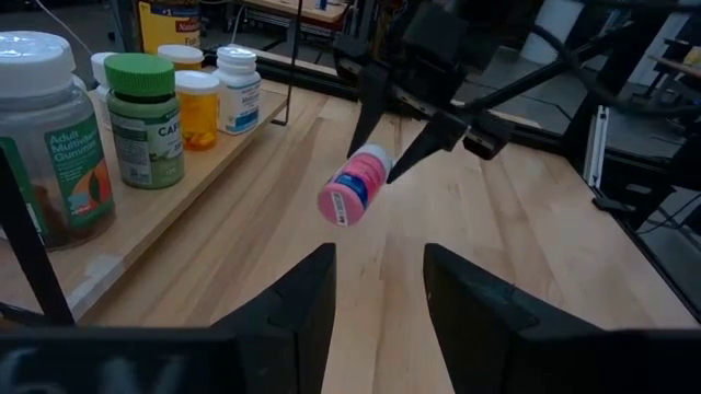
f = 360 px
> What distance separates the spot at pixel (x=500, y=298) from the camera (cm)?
7.0 cm
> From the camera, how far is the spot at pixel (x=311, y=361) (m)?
0.071 m
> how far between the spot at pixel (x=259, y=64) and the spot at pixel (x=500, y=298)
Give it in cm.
72.0 cm
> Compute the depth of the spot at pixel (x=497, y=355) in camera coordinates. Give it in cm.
6.4 cm
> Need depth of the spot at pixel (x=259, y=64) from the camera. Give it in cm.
69.5 cm
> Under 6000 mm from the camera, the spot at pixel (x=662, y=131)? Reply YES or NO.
YES
